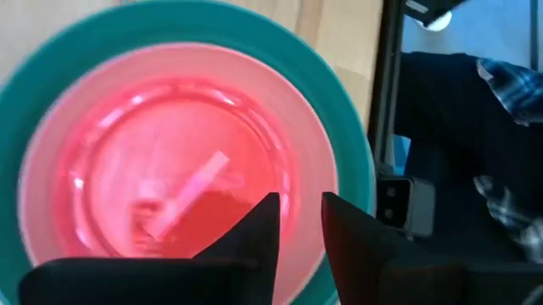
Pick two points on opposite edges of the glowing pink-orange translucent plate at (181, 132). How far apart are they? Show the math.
Physical size: about 19.2 cm
Edge pixels: (32, 139), (336, 189)
Size in the image = sqrt((336 - 32)^2 + (189 - 139)^2) = 308 px
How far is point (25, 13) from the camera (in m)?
0.195
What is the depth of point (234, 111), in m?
0.207
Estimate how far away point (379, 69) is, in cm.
28.7
